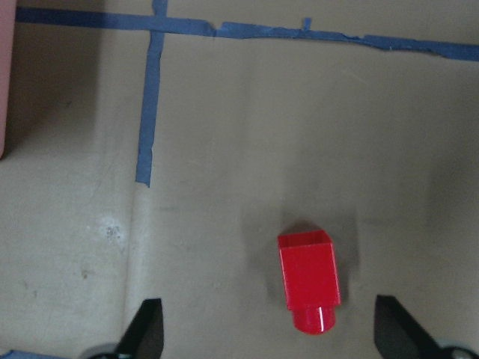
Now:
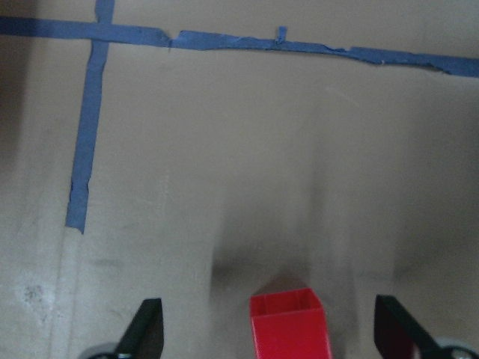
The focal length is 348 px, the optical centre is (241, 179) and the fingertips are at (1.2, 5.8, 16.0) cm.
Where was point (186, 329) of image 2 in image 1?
[228, 259]
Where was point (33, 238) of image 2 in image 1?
[111, 191]
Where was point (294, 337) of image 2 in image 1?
[311, 264]
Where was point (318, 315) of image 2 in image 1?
[328, 249]
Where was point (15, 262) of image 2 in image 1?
[98, 209]
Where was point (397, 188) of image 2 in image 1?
[397, 154]
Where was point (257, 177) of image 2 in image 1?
[284, 144]
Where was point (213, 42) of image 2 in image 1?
[250, 31]
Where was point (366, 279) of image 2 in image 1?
[368, 224]
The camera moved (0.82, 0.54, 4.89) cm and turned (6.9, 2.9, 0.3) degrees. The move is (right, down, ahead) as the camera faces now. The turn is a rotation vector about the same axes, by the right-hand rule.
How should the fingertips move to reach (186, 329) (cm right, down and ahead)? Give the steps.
In image 1: (228, 259)
Lens distortion: small
Corrected for the turn = (228, 259) rotated by (-6.9, -2.9, -0.3) degrees = (210, 305)
Parallax in x = 210 - 186 = 24 px
Pixels from centre = 210 - 241 = -31 px
Depth = (focal length * move right - pixels from centre * move ahead) / parallax = (348 * 0.82 - (-31) * 4.89) / 24 = (285.36 - (-151.59)) / 24 = 436.95 / 24 = 18.2 cm
Right of the camera = (x - centre x) * depth / focal length = (186 - 241) * 18.2 / 348 = -2.9 cm
Down from the camera = (y - centre y) * depth / focal length = (329 - 179) * 18.2 / 348 = 7.8 cm
From the fingertips = (right, down, depth) - fingertips = (-2.9, 7.8, 18.2) - (1.2, 5.8, 16.0) = (-4.1, 2.0, 2.2) cm
Is that point where the fingertips would close? no
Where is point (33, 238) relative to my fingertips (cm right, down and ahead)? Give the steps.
In image 1: (111, 191)
Lens distortion: small
Corrected for the turn = (111, 191) rotated by (-6.9, -2.9, -0.3) degrees = (89, 235)
Parallax in x = 89 - 33 = 56 px
Pixels from centre = 89 - 241 = -152 px
Depth = (focal length * move right - pixels from centre * move ahead) / parallax = (348 * 0.82 - (-152) * 4.89) / 56 = (285.36 - (-743.28)) / 56 = 1028.64 / 56 = 18.4 cm
Right of the camera = (x - centre x) * depth / focal length = (33 - 241) * 18.4 / 348 = -11.0 cm
Down from the camera = (y - centre y) * depth / focal length = (238 - 179) * 18.4 / 348 = 3.1 cm
From the fingertips = (right, down, depth) - fingertips = (-11.0, 3.1, 18.4) - (1.2, 5.8, 16.0) = (-12.2, -2.7, 2.4) cm
Is that point where the fingertips would close? no
